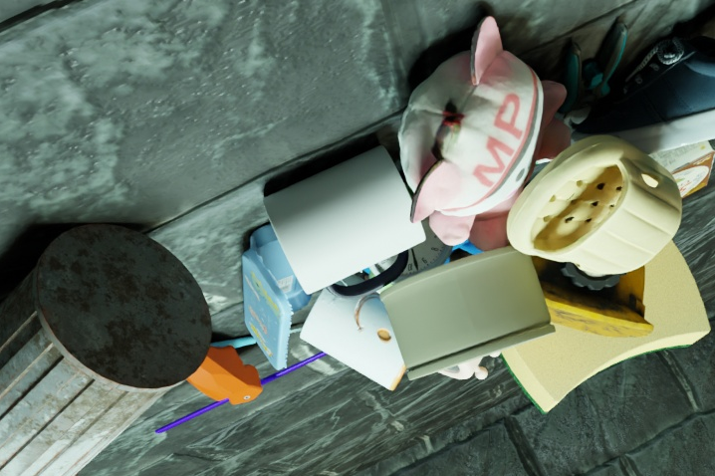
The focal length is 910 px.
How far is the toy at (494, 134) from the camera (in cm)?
65.4
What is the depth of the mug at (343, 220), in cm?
68.8
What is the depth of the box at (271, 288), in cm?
80.8
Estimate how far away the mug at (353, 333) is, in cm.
89.0
